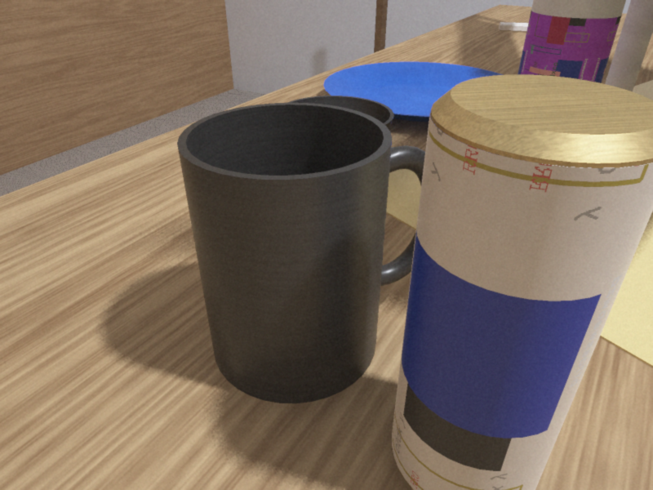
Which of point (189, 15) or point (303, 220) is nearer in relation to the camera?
point (303, 220)

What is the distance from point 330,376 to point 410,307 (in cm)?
7.2

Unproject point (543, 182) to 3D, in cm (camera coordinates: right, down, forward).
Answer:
(4.2, -1.2, 9.4)

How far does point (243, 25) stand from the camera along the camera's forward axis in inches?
135.54

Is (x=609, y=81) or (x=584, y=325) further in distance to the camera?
(x=609, y=81)

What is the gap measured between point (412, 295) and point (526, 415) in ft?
0.14

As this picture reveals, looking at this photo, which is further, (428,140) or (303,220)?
(303,220)

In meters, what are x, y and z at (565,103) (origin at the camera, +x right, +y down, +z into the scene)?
(0.053, -0.031, 0.107)

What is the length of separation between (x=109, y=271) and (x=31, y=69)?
105.62 inches

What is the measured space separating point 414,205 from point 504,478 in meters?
0.22

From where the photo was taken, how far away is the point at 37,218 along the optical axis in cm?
33.2

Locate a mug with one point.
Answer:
[292,242]

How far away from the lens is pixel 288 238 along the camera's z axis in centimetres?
15.8

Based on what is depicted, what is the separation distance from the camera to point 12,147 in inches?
96.30

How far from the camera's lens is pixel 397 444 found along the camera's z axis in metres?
0.17

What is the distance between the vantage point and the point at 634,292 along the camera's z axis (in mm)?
263

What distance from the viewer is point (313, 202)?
152 millimetres

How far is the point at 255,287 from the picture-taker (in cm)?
17.1
